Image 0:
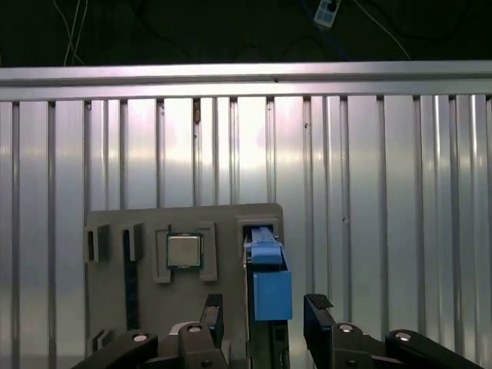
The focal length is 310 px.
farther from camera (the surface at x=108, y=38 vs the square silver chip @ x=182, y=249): the surface at x=108, y=38
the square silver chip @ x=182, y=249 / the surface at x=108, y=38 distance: 117 centimetres
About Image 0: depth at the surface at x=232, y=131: 33 centimetres
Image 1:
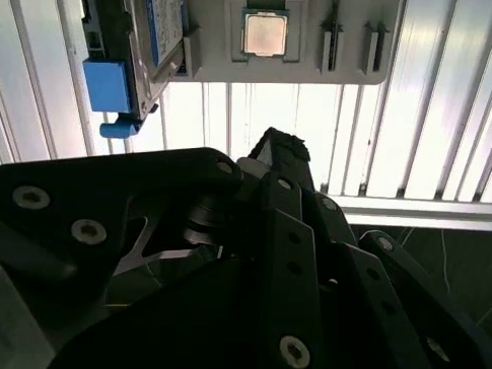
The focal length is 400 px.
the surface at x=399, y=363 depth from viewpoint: 7 centimetres
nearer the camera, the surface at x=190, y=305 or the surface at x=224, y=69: the surface at x=190, y=305
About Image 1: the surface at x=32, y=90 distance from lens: 38 centimetres
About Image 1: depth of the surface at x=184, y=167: 11 centimetres
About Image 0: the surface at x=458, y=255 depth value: 32 centimetres
